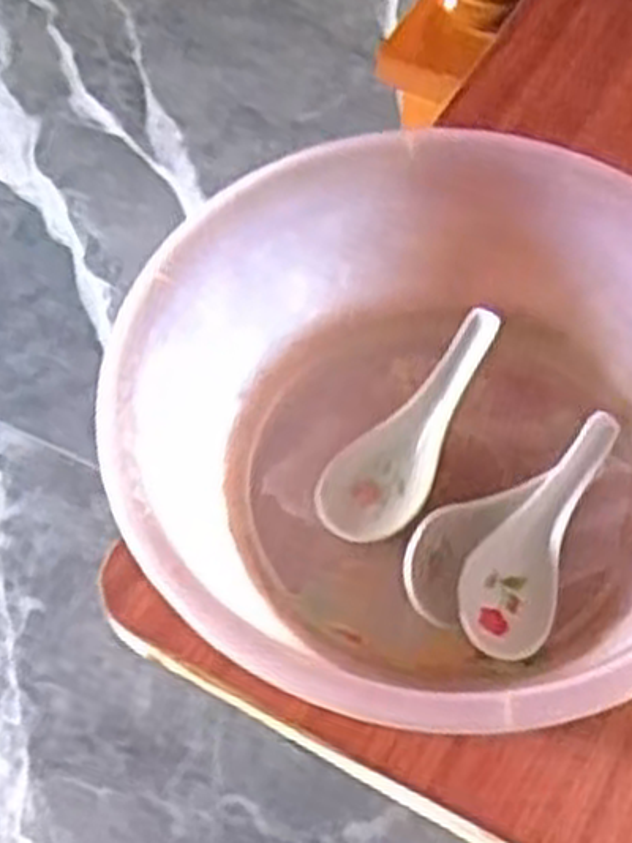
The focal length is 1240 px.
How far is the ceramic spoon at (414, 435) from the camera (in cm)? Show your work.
Edges: (502, 320), (316, 517)
Real size across the view ≈ 12.4 cm
Size in the image = √((502 − 316)² + (517 − 320)²) = 271 px
Distance = focal length × real size ÷ size in the image = 1240 × 12.4 ÷ 271 = 56.7 cm
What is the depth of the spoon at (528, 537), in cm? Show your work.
Edges: (599, 411), (513, 662)
Real size across the view ≈ 11.6 cm
Size in the image = √((599 − 513)² + (662 − 411)²) = 265 px
Distance = focal length × real size ÷ size in the image = 1240 × 11.6 ÷ 265 = 54.3 cm
